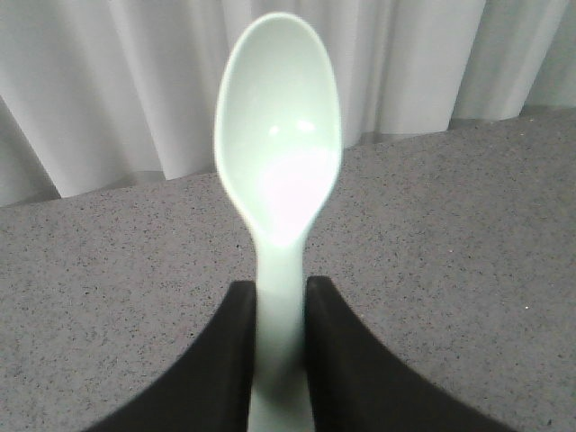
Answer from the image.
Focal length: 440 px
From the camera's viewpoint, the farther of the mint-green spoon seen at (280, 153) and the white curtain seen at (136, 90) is the white curtain.
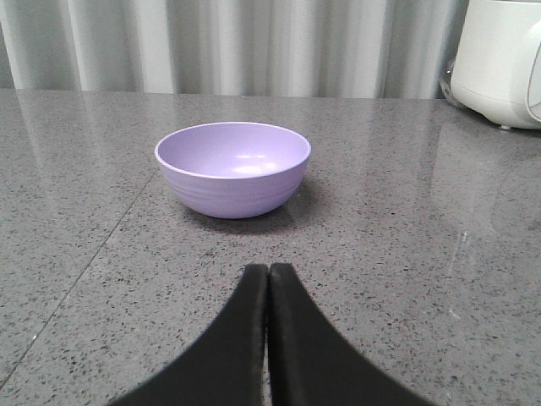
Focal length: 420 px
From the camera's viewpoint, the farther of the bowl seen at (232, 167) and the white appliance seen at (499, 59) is the white appliance.
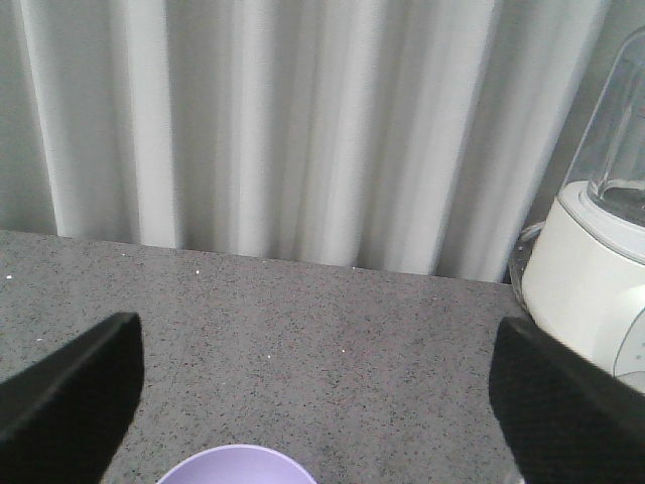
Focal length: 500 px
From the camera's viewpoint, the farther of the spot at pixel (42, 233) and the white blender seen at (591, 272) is the spot at pixel (42, 233).
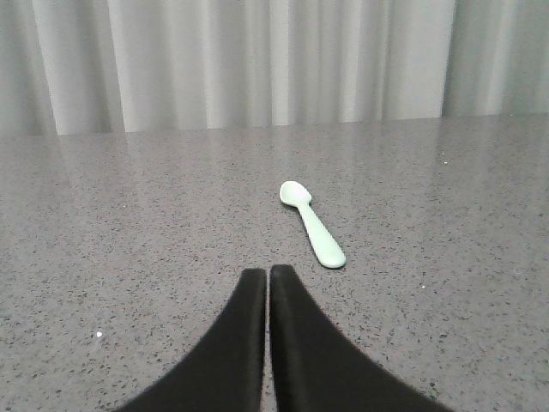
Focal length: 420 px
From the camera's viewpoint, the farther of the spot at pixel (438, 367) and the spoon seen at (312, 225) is the spoon seen at (312, 225).
